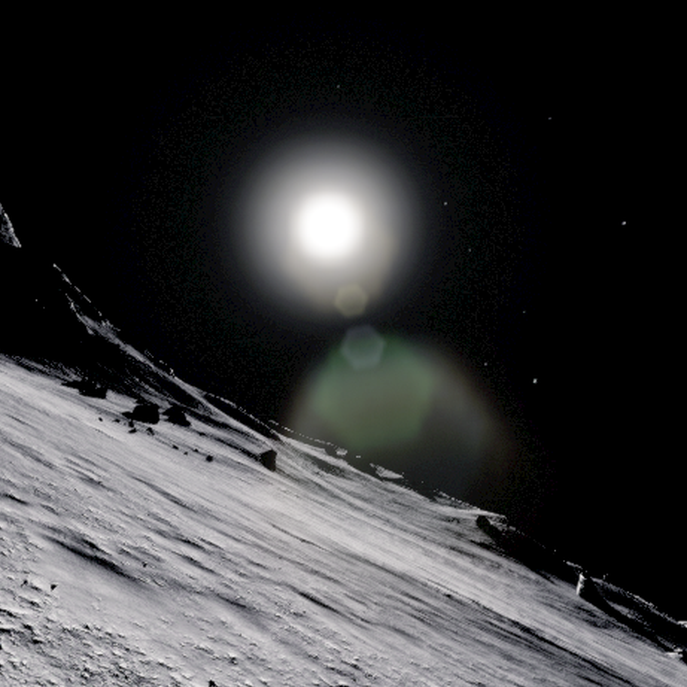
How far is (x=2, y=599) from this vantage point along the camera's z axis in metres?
3.16

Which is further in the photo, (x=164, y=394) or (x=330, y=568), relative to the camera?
(x=164, y=394)

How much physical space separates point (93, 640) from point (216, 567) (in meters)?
3.73

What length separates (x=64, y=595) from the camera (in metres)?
3.67

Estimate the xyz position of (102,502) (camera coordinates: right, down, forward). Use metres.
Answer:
(-3.49, 2.31, 7.15)

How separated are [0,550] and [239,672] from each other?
6.85 feet

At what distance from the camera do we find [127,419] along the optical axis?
28.6 meters

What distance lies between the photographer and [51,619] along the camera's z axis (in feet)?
10.6

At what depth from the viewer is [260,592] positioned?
21.6 feet

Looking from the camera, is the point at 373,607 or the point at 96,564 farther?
the point at 373,607

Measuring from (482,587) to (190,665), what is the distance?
86.7 feet

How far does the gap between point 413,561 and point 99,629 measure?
72.0ft

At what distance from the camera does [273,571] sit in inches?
326

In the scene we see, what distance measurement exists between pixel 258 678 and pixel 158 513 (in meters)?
5.10

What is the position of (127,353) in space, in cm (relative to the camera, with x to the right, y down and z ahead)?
(-3002, 147, 6752)

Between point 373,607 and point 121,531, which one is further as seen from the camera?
point 373,607

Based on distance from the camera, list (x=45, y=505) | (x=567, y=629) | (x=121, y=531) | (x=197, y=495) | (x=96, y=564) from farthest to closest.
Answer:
(x=567, y=629)
(x=197, y=495)
(x=121, y=531)
(x=45, y=505)
(x=96, y=564)

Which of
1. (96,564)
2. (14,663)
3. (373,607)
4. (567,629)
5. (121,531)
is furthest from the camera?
(567,629)

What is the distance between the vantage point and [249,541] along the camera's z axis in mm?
9884

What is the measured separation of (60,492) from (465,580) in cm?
2436

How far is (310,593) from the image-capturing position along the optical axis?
8.00 m

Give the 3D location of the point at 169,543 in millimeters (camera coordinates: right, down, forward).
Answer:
(-2391, 2752, 6783)

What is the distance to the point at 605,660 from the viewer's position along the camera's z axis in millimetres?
19755
